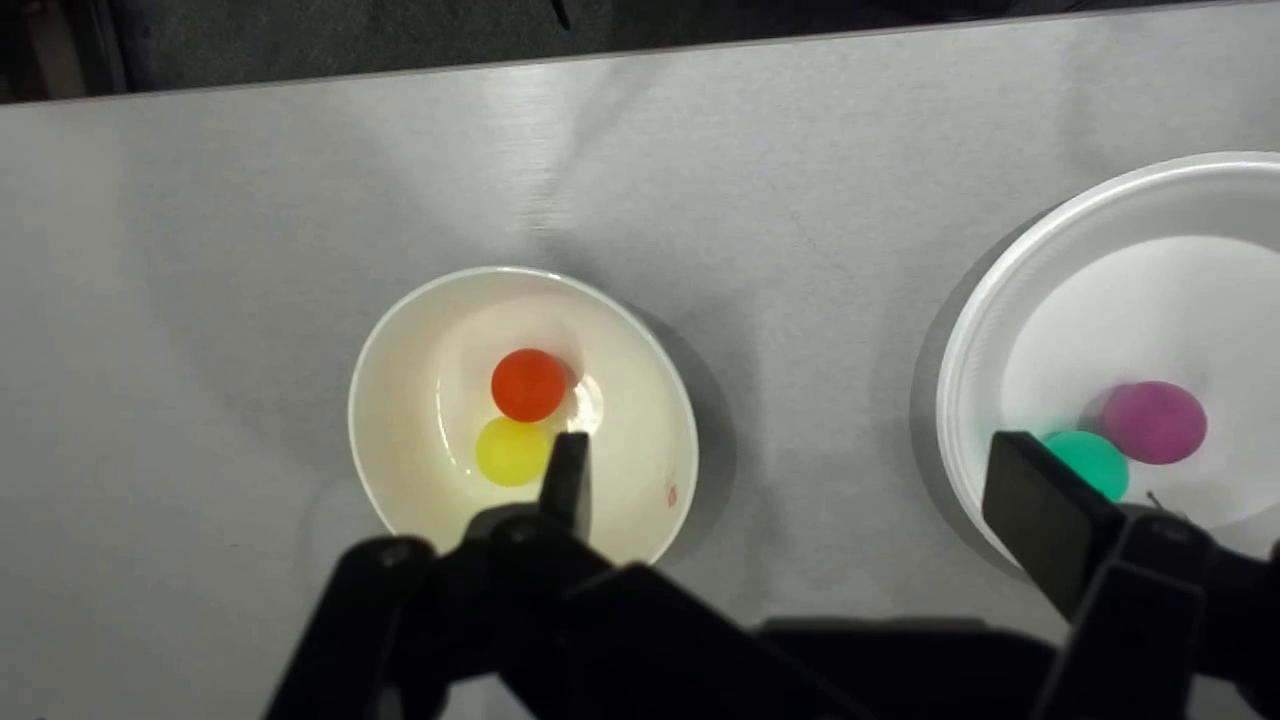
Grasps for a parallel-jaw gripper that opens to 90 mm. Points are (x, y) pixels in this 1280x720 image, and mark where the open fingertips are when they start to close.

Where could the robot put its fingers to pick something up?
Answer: [[480, 399], [573, 426]]

